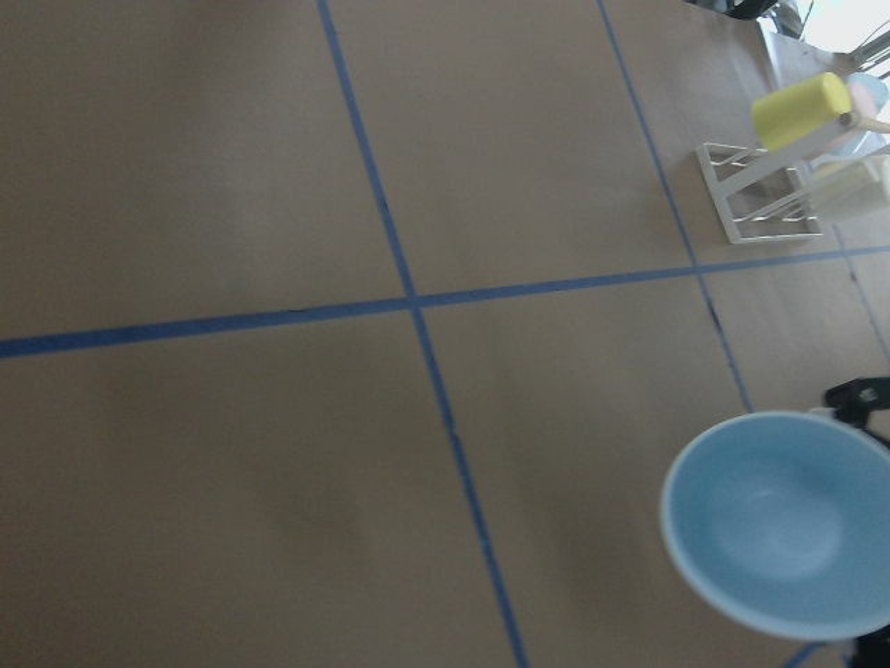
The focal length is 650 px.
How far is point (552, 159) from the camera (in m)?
0.652
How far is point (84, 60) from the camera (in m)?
0.415
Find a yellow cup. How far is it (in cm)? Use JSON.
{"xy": [801, 107], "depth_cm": 71.8}
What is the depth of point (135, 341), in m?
0.383
